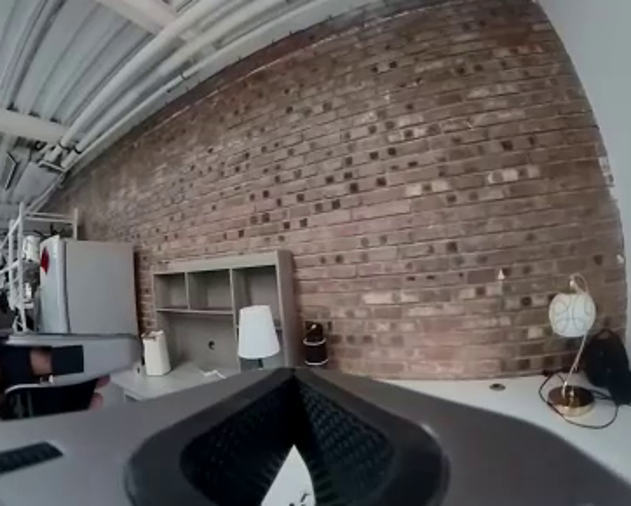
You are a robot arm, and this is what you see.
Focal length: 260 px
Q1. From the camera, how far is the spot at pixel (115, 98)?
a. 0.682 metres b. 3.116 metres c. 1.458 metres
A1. c.

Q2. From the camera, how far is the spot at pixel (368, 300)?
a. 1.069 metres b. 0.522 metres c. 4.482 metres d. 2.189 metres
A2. a.

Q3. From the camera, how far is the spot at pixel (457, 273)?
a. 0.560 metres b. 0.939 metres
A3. b.

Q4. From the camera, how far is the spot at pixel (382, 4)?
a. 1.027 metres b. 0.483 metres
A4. a.

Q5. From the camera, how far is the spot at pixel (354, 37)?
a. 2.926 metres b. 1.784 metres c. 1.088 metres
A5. c.

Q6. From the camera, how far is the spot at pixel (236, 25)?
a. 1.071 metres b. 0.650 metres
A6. a.

